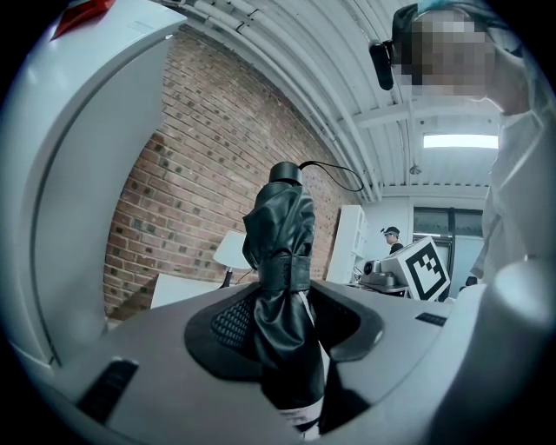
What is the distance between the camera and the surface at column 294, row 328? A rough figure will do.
Around 0.08 metres.
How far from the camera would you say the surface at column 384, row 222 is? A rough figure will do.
That's 2.40 metres.
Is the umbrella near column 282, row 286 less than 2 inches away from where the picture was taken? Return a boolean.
false
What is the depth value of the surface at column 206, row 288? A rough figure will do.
Roughly 0.65 metres.
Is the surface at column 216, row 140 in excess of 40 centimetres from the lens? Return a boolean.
true
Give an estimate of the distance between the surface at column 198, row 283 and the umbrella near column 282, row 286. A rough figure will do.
~0.81 metres
